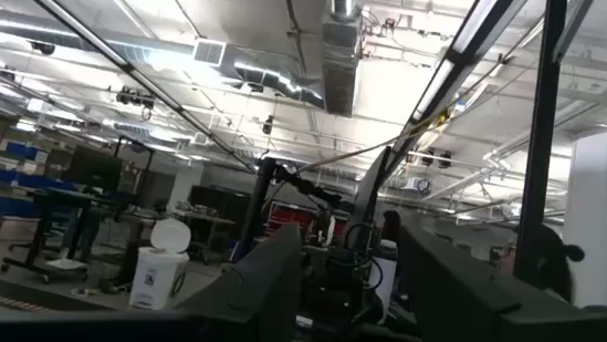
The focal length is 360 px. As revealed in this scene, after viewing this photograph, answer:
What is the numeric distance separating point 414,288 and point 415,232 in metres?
0.014

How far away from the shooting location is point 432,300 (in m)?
0.080

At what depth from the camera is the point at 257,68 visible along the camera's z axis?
10.663ft

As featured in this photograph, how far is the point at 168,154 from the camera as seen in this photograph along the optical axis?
5494 mm

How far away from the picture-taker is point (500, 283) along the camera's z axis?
6.6cm

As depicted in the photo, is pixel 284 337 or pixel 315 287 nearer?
pixel 284 337

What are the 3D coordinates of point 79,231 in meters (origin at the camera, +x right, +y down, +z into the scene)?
(-2.316, 0.630, 3.767)

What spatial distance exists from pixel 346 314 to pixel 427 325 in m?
0.665

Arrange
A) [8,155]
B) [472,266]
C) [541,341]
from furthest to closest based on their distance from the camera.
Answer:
1. [8,155]
2. [472,266]
3. [541,341]

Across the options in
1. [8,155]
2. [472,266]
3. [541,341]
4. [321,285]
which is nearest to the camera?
[541,341]

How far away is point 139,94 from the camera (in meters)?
4.866

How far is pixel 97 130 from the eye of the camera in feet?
17.771

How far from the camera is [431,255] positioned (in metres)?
0.081

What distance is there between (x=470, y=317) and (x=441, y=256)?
1.8cm

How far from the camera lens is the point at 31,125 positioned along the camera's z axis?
5159mm

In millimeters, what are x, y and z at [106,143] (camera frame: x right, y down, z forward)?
(-2902, -407, 5394)

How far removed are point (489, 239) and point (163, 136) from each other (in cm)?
500.6

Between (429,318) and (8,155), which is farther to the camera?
(8,155)

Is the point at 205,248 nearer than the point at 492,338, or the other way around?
the point at 492,338

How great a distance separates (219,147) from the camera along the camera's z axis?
17.894 ft

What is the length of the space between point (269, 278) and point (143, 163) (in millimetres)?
5802

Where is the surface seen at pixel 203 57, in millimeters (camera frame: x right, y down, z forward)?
(-895, -1028, 3279)
